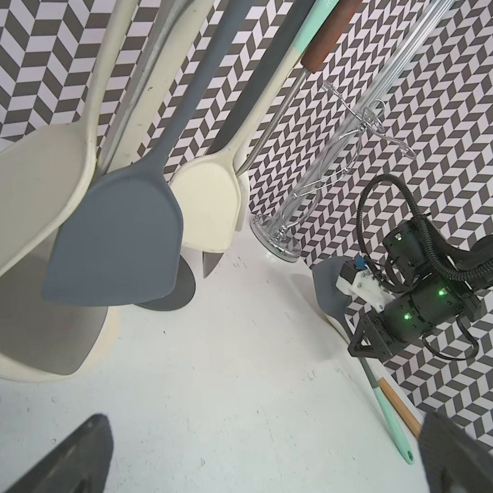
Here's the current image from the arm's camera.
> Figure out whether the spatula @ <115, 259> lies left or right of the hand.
left
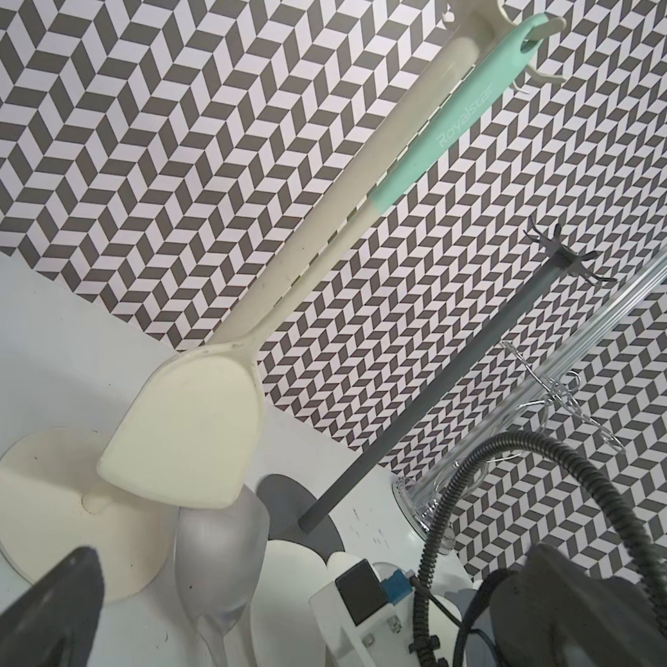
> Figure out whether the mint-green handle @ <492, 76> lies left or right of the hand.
right
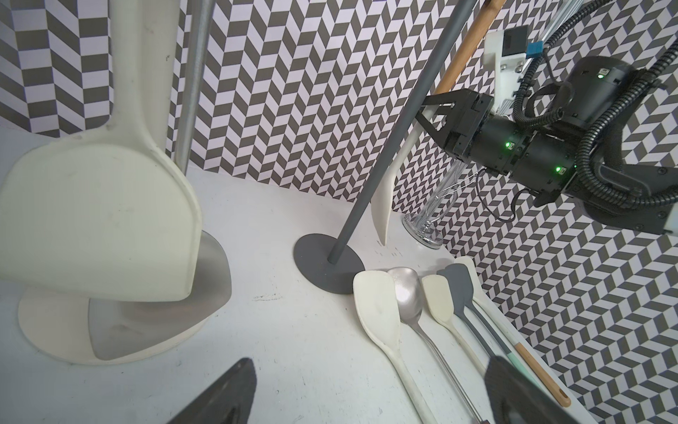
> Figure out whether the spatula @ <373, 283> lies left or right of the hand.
right
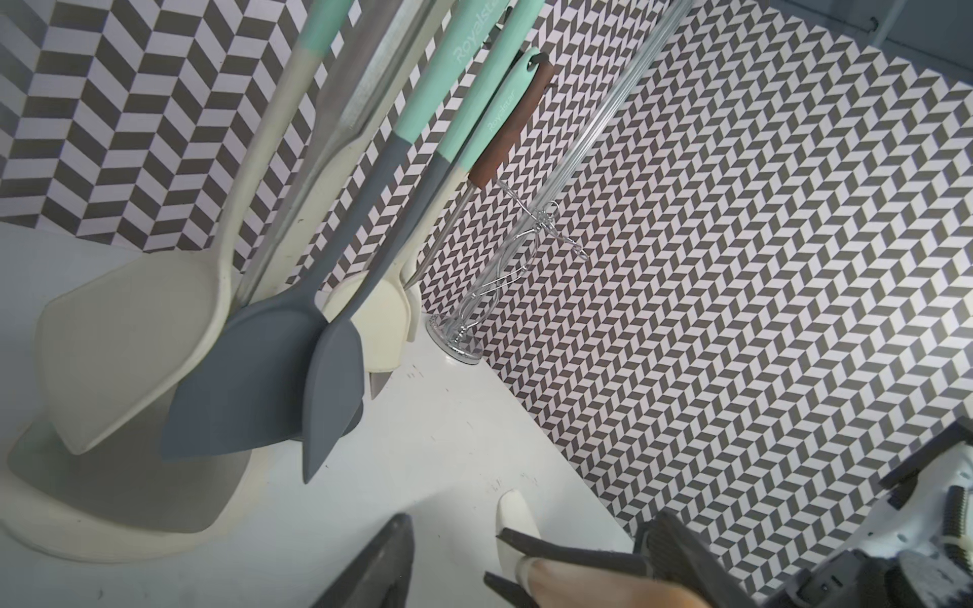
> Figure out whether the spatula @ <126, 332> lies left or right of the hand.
left
